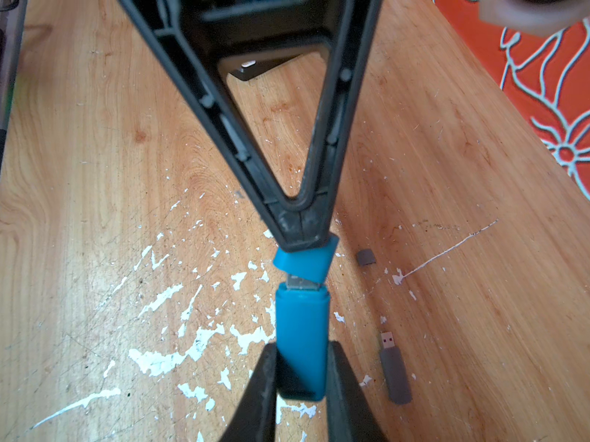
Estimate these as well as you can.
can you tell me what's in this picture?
a black gripper is holding a blue usb stick over a scratched wooden surface, with a grey usb stick and its cap lying nearby and a red patterned item in the top right corner.

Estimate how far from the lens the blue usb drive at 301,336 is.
9.1 centimeters

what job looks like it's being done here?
it looks like the cap is being put on or taken off a blue usb stick.

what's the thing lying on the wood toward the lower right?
a grey usb stick

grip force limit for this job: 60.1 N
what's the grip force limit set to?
60.1 N

